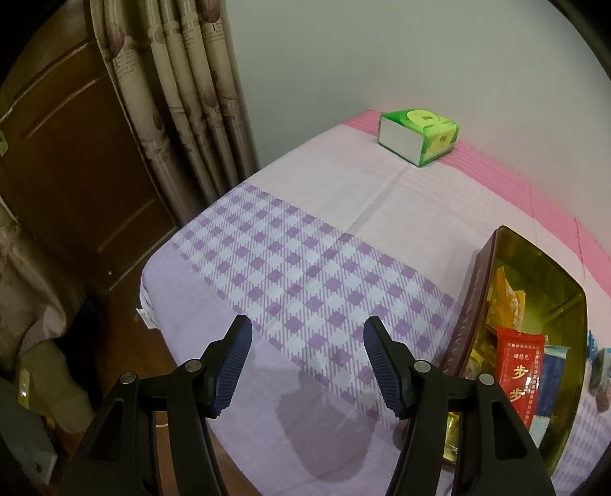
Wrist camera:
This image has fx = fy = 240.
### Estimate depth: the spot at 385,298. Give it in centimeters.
About 20.4 cm.

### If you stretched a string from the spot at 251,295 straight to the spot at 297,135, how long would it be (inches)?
Best guess: 26.2 in.

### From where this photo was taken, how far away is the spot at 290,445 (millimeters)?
About 139 mm from the camera.

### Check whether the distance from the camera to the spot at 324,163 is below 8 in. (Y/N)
N

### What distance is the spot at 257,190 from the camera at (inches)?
About 12.1 in.

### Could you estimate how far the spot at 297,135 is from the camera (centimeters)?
71.0 cm, roughly.

